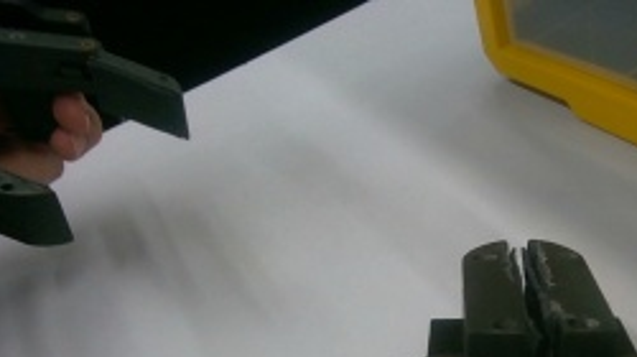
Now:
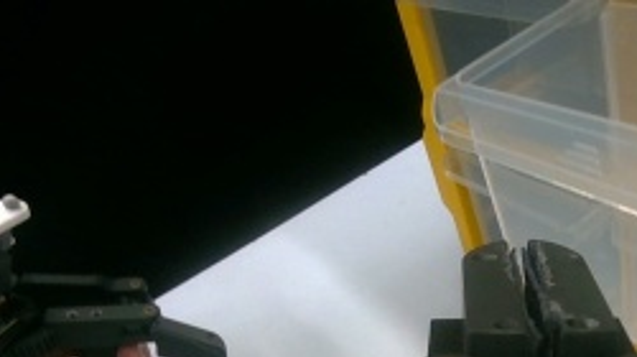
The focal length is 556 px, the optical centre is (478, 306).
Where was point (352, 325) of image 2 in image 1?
[350, 136]
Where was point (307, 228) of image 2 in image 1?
[304, 49]
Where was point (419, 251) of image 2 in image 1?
[432, 65]
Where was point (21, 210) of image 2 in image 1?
out of view
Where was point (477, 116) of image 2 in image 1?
out of view
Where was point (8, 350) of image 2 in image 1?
out of view
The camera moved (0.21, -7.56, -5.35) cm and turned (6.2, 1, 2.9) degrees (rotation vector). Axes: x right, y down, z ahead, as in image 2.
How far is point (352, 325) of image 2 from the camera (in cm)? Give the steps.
Same point in image 1: (350, 136)
Lens distortion: small
With the camera's turn undone = (350, 136) rotated by (-6.2, -1, -2.9) degrees = (336, 206)
Disparity in y = 206 − 325 = -119 px
Pixels from centre = 206 − 306 = -100 px
Depth = (focal length × move down − pixels from centre × move ahead) / disparity = (556 × (-7.56) − (-100) × (-5.35)) / (-119) = (-4203.36 − 535) / (-119) = -4738.36 / (-119) = 39.8 cm
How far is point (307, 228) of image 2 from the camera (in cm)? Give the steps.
Same point in image 1: (304, 49)
Lens distortion: small
With the camera's turn undone = (304, 49) rotated by (-6.2, -1, -2.9) degrees = (290, 126)
Disparity in y = 126 − 228 = -102 px
Pixels from centre = 126 − 306 = -180 px
Depth = (focal length × move down − pixels from centre × move ahead) / disparity = (556 × (-7.56) − (-180) × (-5.35)) / (-102) = (-4203.36 − 963) / (-102) = -5166.36 / (-102) = 50.7 cm
